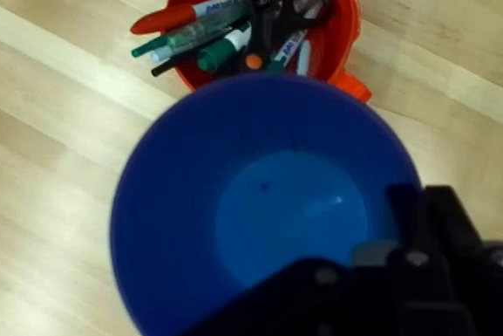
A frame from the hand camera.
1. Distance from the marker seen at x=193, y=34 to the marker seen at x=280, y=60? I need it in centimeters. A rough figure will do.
approx. 6cm
